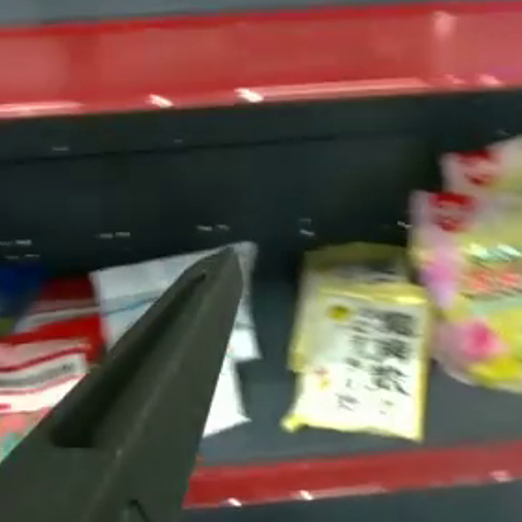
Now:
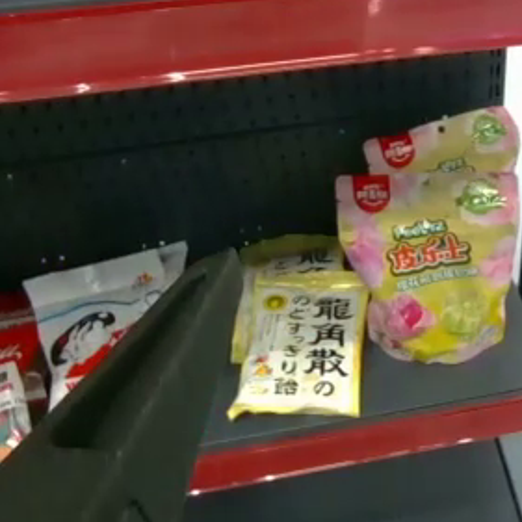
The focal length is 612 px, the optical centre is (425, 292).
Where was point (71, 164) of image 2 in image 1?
[149, 159]
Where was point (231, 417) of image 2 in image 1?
[288, 429]
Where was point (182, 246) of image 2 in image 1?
[249, 247]
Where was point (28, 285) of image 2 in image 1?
[97, 276]
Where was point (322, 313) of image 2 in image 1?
[387, 328]
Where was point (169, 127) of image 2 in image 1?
[247, 127]
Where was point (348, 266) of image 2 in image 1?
[416, 281]
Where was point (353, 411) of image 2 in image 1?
[414, 434]
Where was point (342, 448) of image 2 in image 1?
[397, 471]
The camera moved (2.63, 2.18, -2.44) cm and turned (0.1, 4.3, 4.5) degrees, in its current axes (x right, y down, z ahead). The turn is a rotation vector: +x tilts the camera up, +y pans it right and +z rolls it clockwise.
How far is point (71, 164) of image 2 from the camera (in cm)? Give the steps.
In image 1: (149, 159)
Lens distortion: small
Without the rotation = (149, 159) rotated by (-0.1, -4.3, -4.5) degrees = (82, 180)
Shift in y = 180 − 164 = 16 px
Pixels from centre = 180 − 292 = -112 px
Depth = (focal length × move down − pixels from centre × move ahead) ÷ shift = (612 × 2.18 − (-112) × (-2.44)) ÷ 16 = (1334.16 − 273.28) ÷ 16 = 1060.88 ÷ 16 = 66.3 cm
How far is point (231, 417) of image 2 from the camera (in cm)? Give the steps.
In image 1: (288, 429)
Lens distortion: small
Without the rotation = (288, 429) rotated by (-0.1, -4.3, -4.5) degrees = (250, 445)
Shift in y = 445 − 417 = 28 px
Pixels from centre = 445 − 292 = 153 px
Depth = (focal length × move down − pixels from centre × move ahead) ÷ shift = (612 × 2.18 − 153 × (-2.44)) ÷ 28 = (1334.16 − (-373.32)) ÷ 28 = 1707.48 ÷ 28 = 61.0 cm
